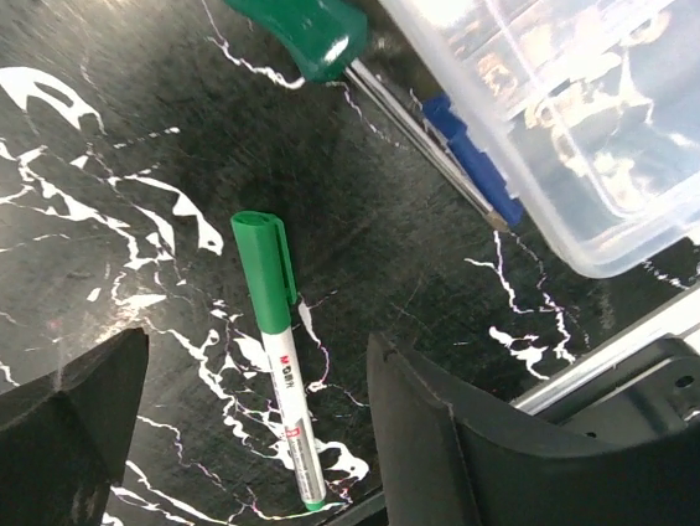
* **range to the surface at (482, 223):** 174 millimeters.
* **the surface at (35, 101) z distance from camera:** 134 millimeters.
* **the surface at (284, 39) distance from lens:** 122 millimeters.
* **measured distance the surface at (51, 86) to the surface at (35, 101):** 6 millimeters.
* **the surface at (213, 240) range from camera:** 164 millimeters.
